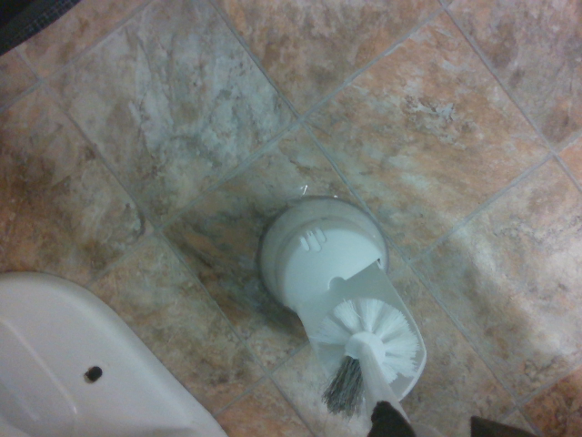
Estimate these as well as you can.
Operator: how far away is the spot at (546, 36) from the holder at (318, 248)
(A) 38 cm (B) 21 cm
Robot: A
Operator: Would the holder at (318, 248) be farther from the viewpoint than the tiled floor at (183, 119)?
(A) Yes (B) No
Robot: B
Operator: From the tiled floor at (183, 119), how far is the spot at (558, 190)?
(A) 60 cm (B) 42 cm
Robot: B
Operator: What's the 3D distance the spot at (162, 321) to the spot at (509, 109)?
(A) 44 cm (B) 96 cm
Robot: A
